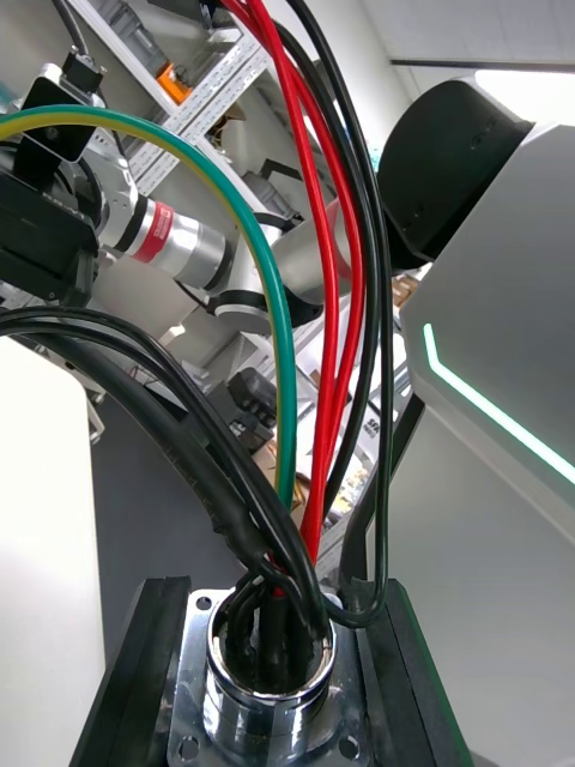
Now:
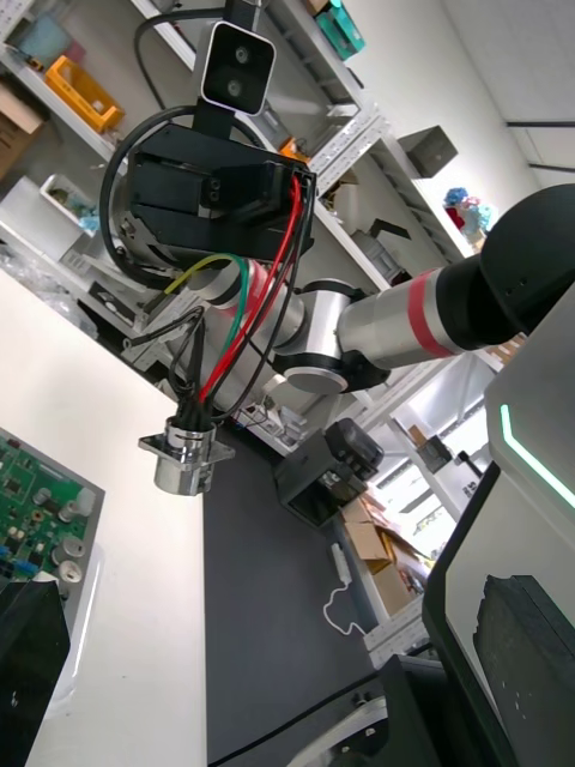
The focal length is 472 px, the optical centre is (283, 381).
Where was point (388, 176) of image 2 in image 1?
[276, 113]
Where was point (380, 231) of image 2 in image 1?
[271, 173]
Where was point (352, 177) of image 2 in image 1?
[239, 113]
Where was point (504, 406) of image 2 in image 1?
[428, 326]
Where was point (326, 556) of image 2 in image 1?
hidden
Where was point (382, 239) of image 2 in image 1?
[274, 180]
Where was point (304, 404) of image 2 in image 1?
[206, 356]
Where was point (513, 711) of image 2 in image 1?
on the gripper
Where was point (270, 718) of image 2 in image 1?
hidden
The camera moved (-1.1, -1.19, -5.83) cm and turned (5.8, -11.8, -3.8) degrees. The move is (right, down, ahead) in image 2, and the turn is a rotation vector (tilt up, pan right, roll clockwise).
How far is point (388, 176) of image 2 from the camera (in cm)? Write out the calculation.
Match in image 1: (276, 113)
Lens distortion: small
Corrected for the turn = (276, 113) rotated by (-5.8, 11.8, 3.8) degrees = (388, 171)
Shift in y = 171 - 176 = -5 px, too small to triangulate
Depth: about 300.0 cm
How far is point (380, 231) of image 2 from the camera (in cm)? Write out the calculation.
Match in image 1: (271, 173)
Lens distortion: small
Corrected for the turn = (271, 173) rotated by (-5.8, 11.8, 3.8) degrees = (380, 227)
Shift in y = 227 - 231 = -4 px, too small to triangulate
Depth: about 300.9 cm
